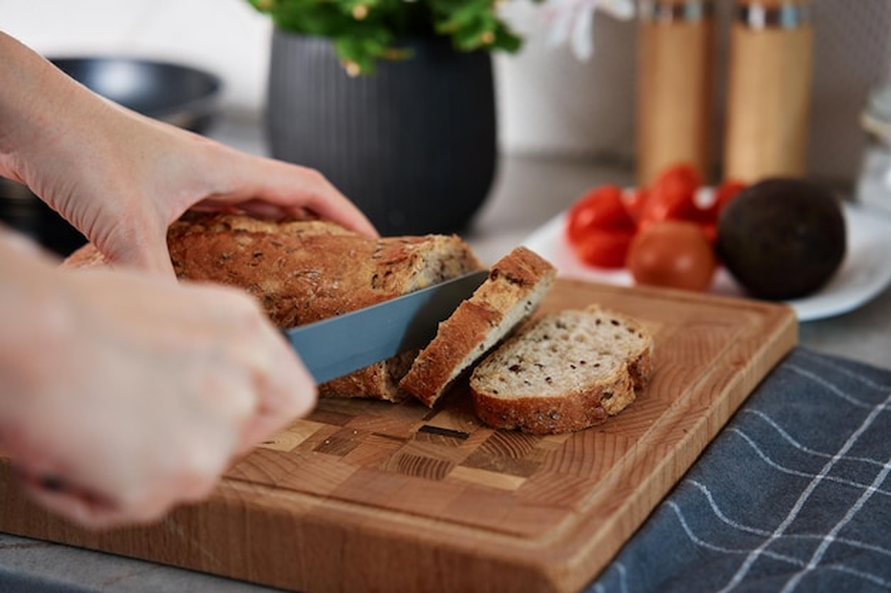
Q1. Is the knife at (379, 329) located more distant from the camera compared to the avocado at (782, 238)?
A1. No.

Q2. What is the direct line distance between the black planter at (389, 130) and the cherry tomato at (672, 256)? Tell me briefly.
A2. ~21.6cm

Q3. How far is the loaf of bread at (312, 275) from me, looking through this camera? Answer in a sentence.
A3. That's 91.9cm.

